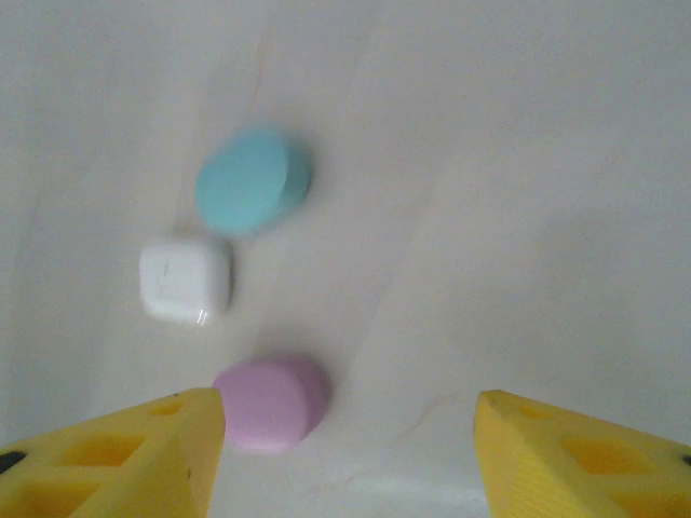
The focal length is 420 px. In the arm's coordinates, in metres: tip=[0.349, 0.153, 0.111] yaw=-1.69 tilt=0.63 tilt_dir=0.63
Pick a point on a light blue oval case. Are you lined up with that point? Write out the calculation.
Light blue oval case: at (255, 180)
Spot straight below the gripper: (447, 335)
Error right in the image ~ -0.082 m
Error up in the image ~ 0.068 m
Image right, in the arm's axes = (cos(yaw), sin(yaw)) = (cos(-1.69), sin(-1.69)) = (-0.119, -0.993)
Image up, in the arm's axes = (-sin(yaw), cos(yaw)) = (0.993, -0.119)
Move = error right * image right + error up * image up = -0.082 * (-0.119, -0.993) + 0.068 * (0.993, -0.119) = (0.077, 0.073) m
Target = tip + move = (0.349, 0.153) + (0.077, 0.073) = (0.426, 0.226) m
Length of the move = sqrt(0.077**2 + 0.073**2) = 0.106 m
Lined up (within 0.02 m)? 0.106 >= 0.02, so no
